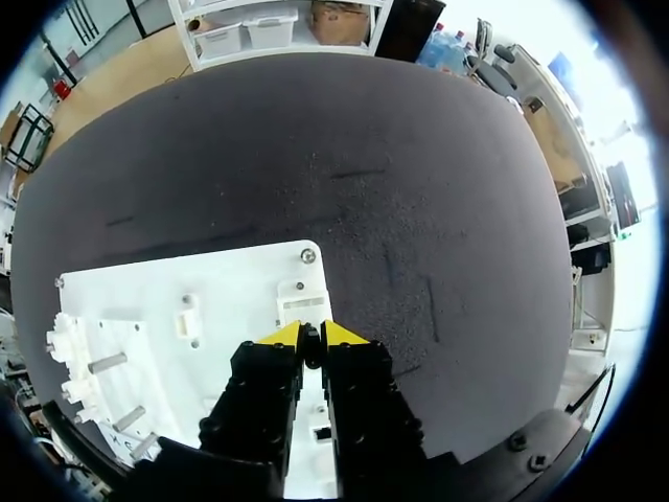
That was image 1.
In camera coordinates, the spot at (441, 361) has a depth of 14.5 cm.
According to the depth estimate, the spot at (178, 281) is 12.7 cm from the camera.
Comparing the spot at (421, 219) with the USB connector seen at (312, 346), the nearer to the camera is the USB connector seen at (312, 346).
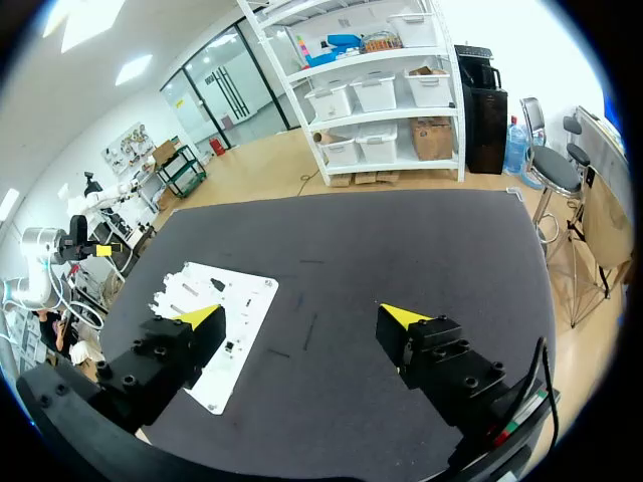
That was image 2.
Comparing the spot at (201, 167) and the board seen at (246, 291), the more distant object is the spot at (201, 167).
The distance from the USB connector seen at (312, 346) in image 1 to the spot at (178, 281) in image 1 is 10.1 cm.
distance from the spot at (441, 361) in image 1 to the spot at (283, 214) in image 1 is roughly 17.1 cm
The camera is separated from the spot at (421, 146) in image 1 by 17.5 cm.
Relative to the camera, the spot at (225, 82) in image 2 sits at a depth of 253.1 cm.
